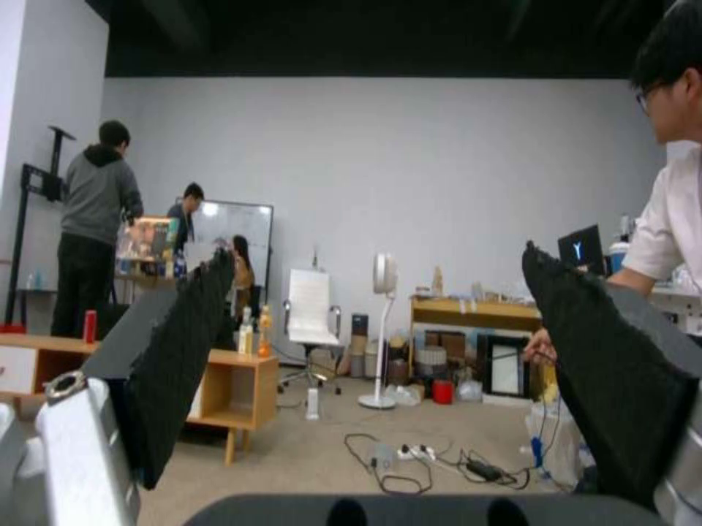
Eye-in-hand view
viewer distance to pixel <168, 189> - 190.4 in
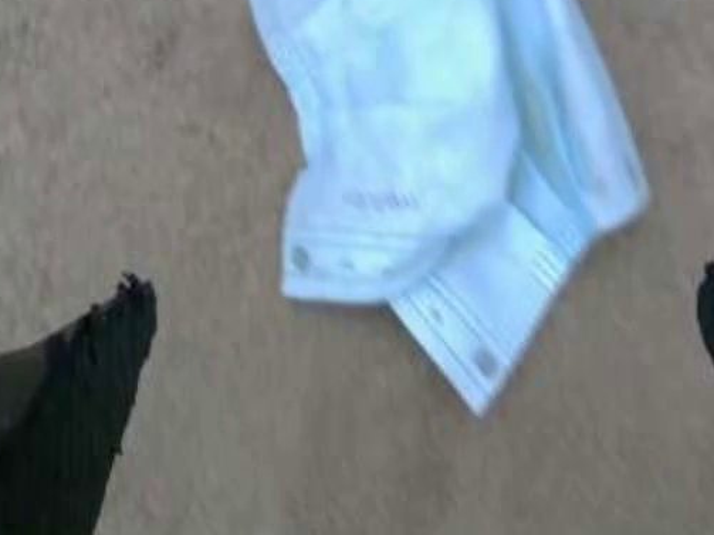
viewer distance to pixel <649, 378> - 8.1 in
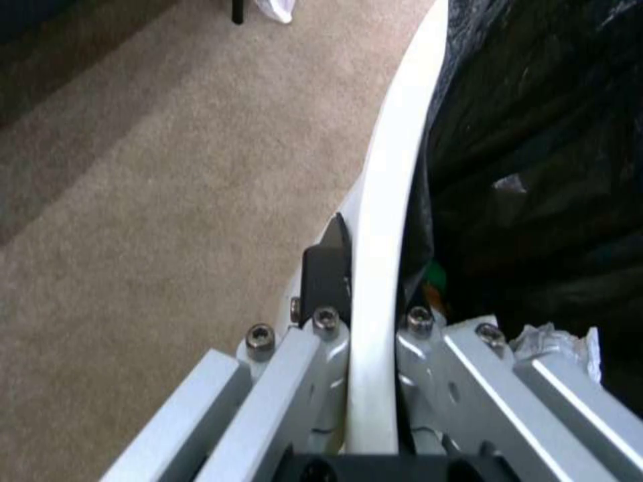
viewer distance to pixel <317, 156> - 24.4 in
